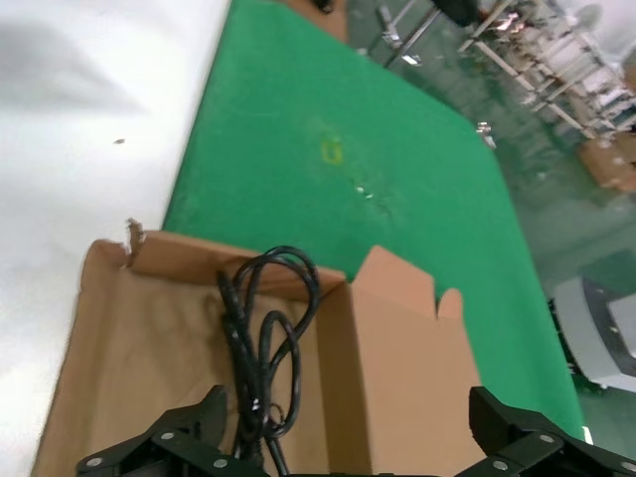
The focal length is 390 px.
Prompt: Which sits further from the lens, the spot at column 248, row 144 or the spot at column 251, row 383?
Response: the spot at column 248, row 144

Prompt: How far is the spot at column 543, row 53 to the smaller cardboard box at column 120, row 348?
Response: approx. 496.1 cm

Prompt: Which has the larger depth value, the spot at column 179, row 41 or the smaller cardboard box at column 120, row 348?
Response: the spot at column 179, row 41

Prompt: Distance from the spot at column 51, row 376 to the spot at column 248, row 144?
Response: approx. 29.3 cm

